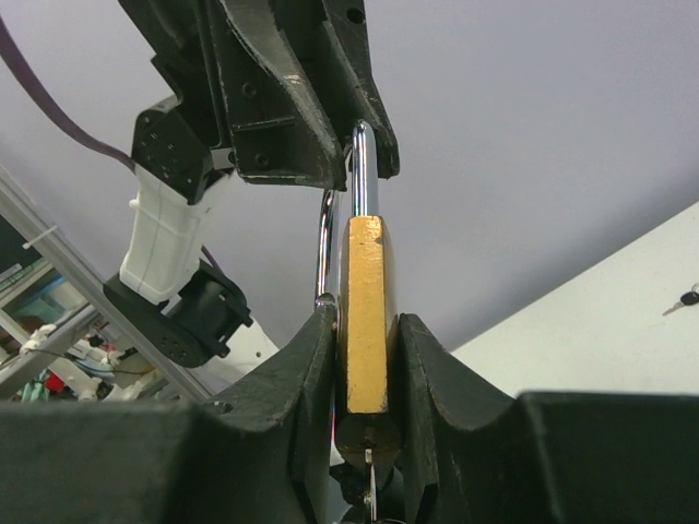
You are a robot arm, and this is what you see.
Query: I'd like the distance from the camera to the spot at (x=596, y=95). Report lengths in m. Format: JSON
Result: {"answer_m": 0.739}
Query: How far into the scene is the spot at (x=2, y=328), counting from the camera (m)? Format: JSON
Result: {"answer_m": 2.587}
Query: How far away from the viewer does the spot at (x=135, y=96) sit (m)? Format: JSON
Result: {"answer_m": 0.674}
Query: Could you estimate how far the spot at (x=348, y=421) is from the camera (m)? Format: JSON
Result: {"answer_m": 0.103}
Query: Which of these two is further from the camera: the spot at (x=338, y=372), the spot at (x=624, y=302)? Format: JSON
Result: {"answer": "spot at (x=624, y=302)"}
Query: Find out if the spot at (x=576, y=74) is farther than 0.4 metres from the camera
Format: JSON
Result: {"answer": true}
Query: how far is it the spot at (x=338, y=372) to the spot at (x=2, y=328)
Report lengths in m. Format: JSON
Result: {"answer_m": 3.090}
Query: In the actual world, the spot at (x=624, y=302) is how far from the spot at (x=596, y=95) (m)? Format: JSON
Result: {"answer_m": 0.335}
